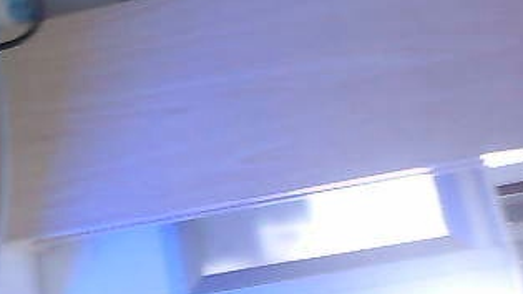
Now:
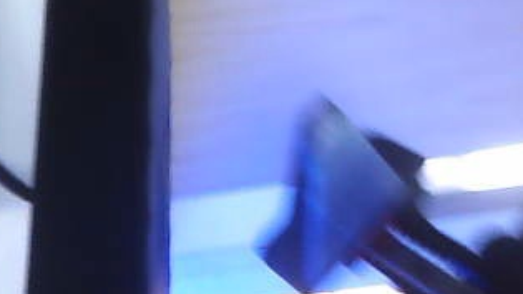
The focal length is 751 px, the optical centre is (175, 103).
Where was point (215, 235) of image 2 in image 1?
out of view
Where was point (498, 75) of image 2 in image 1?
[265, 154]
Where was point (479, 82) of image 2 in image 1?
[253, 158]
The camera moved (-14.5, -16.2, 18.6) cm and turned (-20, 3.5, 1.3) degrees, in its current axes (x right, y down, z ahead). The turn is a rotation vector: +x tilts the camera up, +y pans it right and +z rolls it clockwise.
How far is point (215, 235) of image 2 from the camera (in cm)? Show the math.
Match in image 1: out of view, so can't triangulate
Depth ≈ 57.5 cm
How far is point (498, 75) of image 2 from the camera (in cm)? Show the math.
Match in image 1: (265, 154)
Lens distortion: small
Corrected for the turn = (265, 154) rotated by (20, -3.5, -1.3) degrees = (219, -115)
Shift in x = 219 - 498 = -279 px
Pixels from centre = 219 - 175 = 44 px
Depth = (focal length · move right - pixels from centre · move ahead) / shift = (751 · (-14.5) - 44 · 18.6) / (-279) = (-10889.5 - 818.4) / (-279) = -11707.9 / (-279) = 42.0 cm
